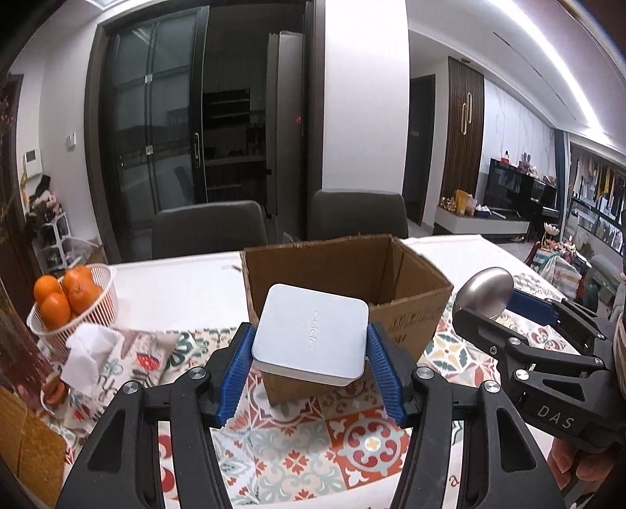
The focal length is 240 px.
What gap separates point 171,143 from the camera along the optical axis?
3.771 feet

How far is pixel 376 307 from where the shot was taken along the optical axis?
8.51 inches

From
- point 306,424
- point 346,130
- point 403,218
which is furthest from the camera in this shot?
point 346,130

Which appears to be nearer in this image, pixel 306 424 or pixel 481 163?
pixel 306 424

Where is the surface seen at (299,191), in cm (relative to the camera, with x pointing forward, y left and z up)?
(161.0, 7.1, 51.8)

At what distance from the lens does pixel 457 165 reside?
2301 millimetres

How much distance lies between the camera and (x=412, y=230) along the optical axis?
2.812 metres

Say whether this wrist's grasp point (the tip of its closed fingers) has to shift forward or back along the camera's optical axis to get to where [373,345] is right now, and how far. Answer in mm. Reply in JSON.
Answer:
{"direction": "back", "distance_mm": 26}

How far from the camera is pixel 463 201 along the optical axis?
222.6 cm

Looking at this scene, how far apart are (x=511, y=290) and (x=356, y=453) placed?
0.231 metres

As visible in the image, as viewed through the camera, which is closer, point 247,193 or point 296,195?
point 296,195

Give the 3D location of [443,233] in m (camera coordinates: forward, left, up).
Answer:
(2.515, -1.574, 0.386)

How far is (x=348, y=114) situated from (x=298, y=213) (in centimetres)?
77.4

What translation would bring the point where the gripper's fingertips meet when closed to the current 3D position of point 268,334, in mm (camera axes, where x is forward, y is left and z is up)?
(-21, 19, 3)

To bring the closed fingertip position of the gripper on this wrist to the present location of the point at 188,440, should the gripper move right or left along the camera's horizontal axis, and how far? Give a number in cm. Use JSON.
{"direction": "left", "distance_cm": 3.3}

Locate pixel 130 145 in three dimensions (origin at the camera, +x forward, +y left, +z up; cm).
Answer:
(106.4, 114.5, 76.8)

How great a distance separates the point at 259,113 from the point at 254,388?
250.4cm

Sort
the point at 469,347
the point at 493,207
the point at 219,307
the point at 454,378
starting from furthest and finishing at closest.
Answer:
1. the point at 493,207
2. the point at 219,307
3. the point at 469,347
4. the point at 454,378

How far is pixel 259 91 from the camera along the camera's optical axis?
1.925m

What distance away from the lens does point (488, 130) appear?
2.090 meters

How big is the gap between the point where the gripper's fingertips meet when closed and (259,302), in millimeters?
232

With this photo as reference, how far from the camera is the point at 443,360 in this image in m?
0.323

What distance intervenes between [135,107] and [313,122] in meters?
1.147

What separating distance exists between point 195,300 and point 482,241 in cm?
97.3

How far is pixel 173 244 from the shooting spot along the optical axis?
640 mm

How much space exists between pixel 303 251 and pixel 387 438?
26.9 cm

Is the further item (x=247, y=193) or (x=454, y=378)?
(x=247, y=193)
